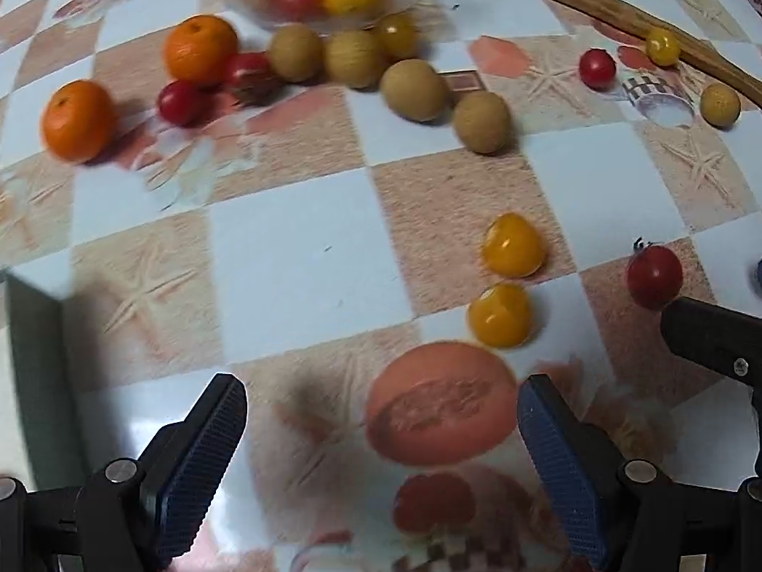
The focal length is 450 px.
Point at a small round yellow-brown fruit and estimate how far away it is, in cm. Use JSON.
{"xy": [414, 91], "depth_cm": 16.8}
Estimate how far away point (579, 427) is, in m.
0.087
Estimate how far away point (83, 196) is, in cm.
16.9
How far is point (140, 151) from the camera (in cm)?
17.8
